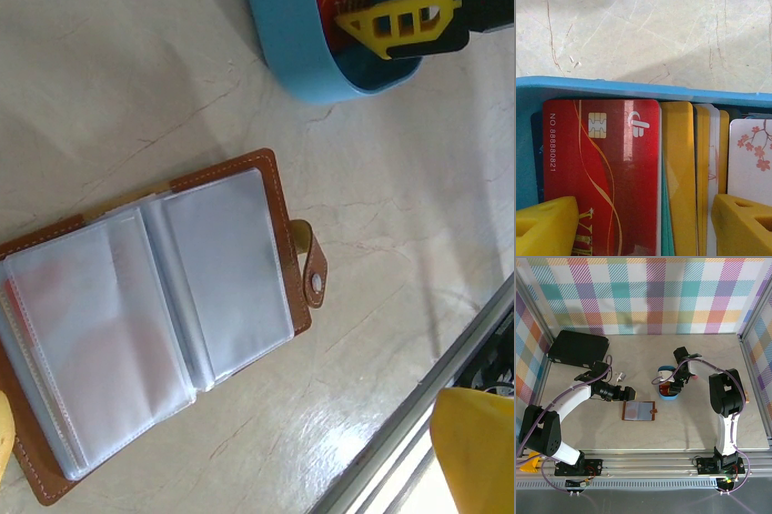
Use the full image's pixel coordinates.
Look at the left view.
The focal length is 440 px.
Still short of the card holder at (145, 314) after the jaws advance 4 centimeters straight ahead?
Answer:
Yes.
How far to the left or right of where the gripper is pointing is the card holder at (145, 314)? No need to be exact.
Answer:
Just about 0.03 meters left.
